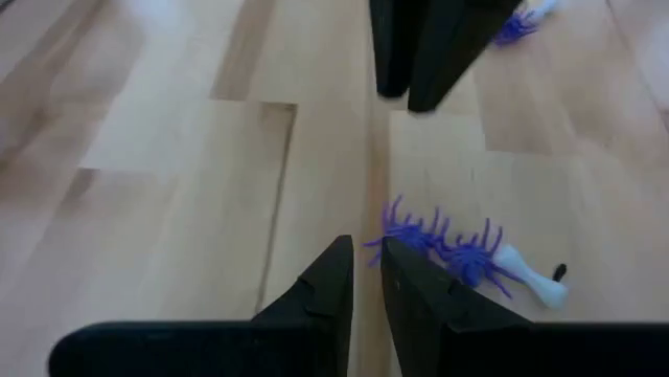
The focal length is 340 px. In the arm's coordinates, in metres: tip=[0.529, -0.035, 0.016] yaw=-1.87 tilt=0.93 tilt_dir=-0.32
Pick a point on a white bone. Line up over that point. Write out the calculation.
White bone: pixel (528, 278)
Going straight down, the gripper lands at: (364, 267)
Error right in the image ≈ 0.058 m
Error up in the image ≈ -0.004 m
Image right, in the arm's axes = (cos(yaw), sin(yaw)) = (cos(-1.87), sin(-1.87)) = (-0.295, -0.956)
Image up, in the arm's axes = (-sin(yaw), cos(yaw)) = (0.956, -0.295)
Move = error right · image right + error up · image up = 0.058 · (-0.295, -0.956) + (-0.004) · (0.956, -0.295) = (-0.021, -0.054) m
New position = tip + move = (0.529, -0.035) + (-0.021, -0.054) = (0.508, -0.089) m
Length of the move = √((-0.021)² + (-0.054)²) = 0.058 m
Lined up before moving (within 0.02 m)? 0.058 ≥ 0.02, so no
